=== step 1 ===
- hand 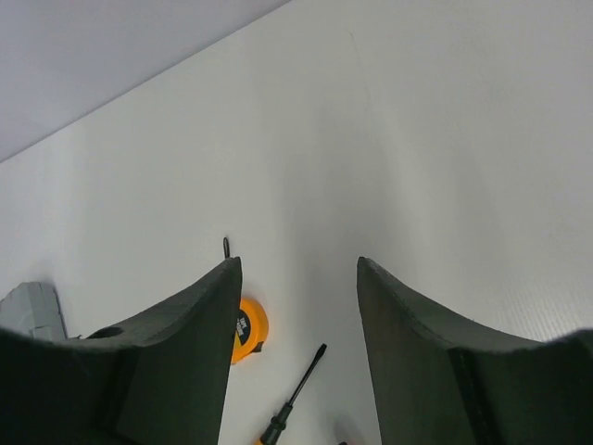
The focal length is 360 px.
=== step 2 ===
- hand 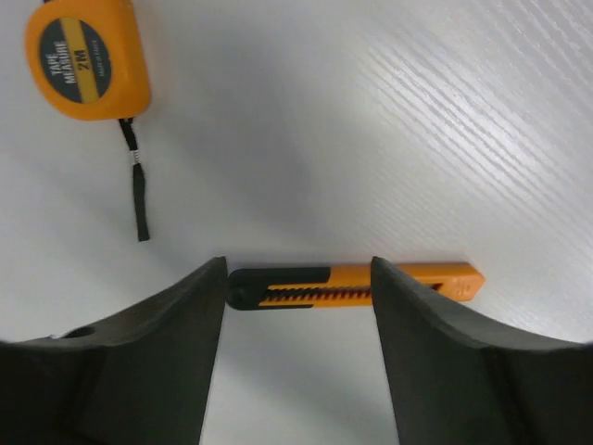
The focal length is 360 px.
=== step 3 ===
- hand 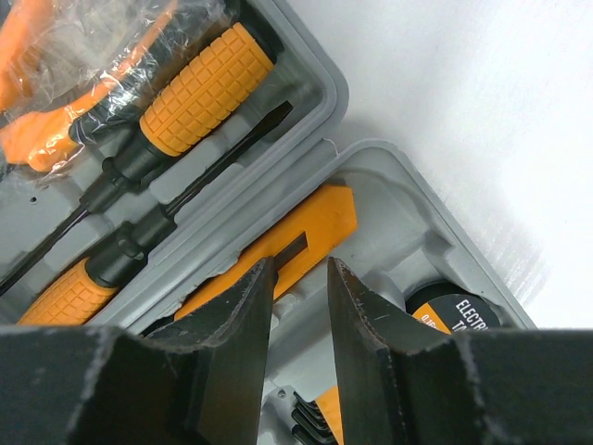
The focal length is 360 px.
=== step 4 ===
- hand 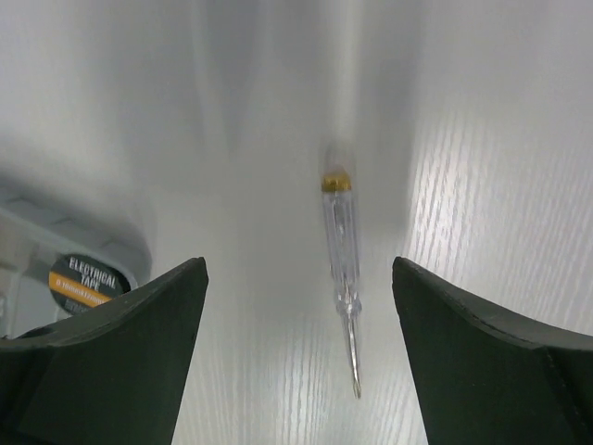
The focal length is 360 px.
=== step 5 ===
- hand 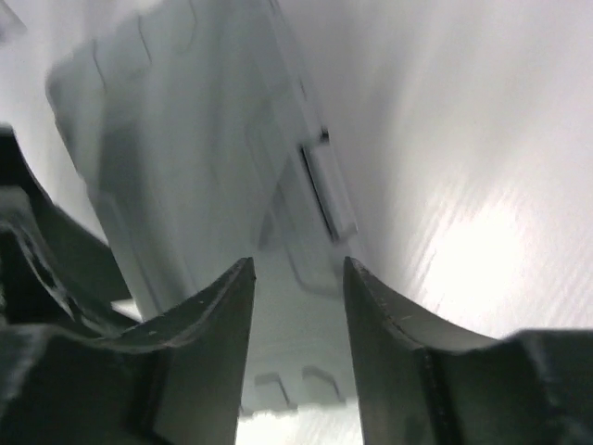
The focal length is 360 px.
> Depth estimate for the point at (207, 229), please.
Approx. 6.7 inches.
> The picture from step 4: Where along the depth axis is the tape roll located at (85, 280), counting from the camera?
Approx. 7.5 inches.
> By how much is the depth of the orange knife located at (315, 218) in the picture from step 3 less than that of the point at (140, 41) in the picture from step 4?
0.9 inches.
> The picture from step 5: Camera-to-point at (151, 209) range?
Approx. 6.8 inches.
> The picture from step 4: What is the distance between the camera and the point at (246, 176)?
Approx. 7.1 inches.
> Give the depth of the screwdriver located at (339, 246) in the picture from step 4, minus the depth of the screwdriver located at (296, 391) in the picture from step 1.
-6.9 inches.
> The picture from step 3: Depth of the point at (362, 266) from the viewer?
Approx. 6.4 inches.
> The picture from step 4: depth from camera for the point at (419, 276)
Approx. 4.4 inches.
